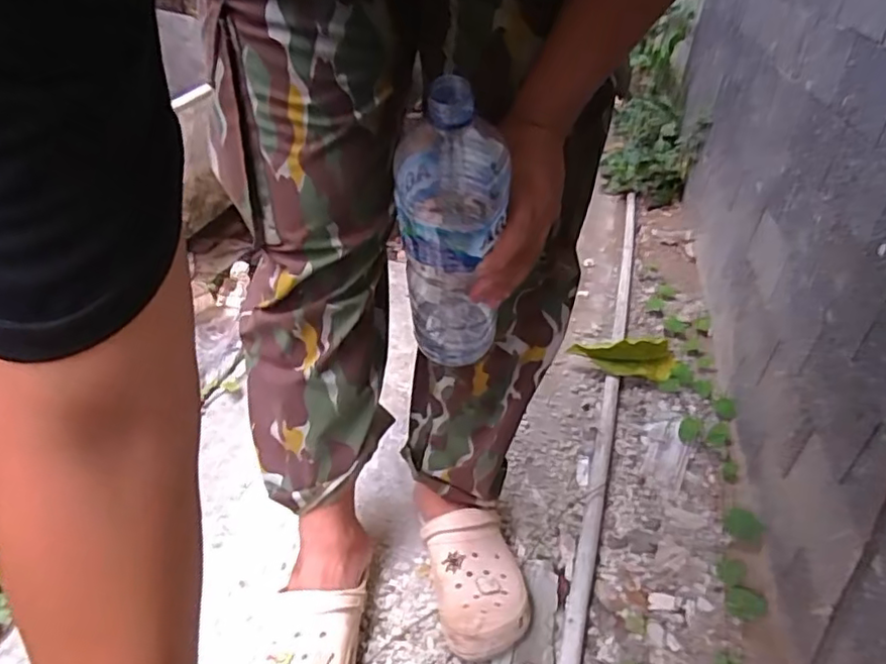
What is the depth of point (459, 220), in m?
0.486
